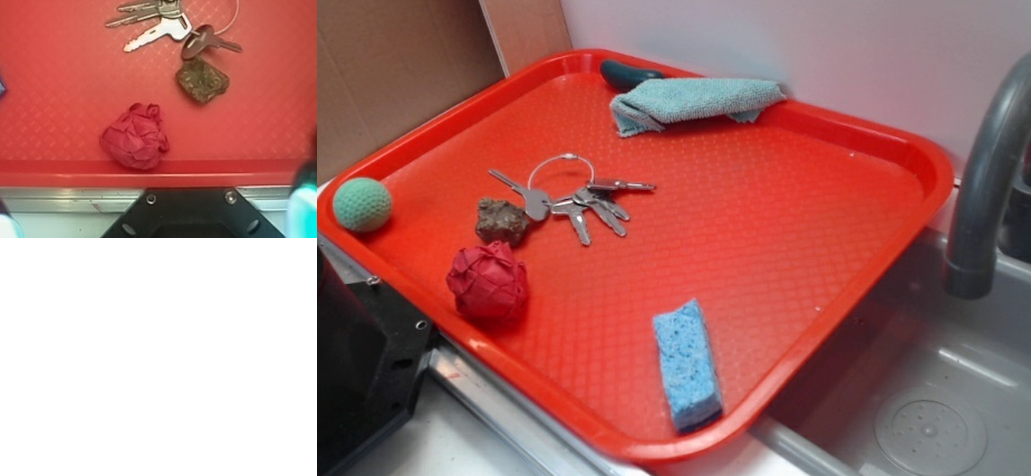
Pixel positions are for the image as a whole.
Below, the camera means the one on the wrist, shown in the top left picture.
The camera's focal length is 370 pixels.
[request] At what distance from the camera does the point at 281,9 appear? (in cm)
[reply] 29.7
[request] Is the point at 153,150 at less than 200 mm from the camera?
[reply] No
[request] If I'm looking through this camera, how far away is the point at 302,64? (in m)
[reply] 0.297
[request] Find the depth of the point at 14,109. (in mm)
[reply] 293
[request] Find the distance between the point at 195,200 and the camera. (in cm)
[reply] 28.2
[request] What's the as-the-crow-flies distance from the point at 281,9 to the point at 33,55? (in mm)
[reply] 207
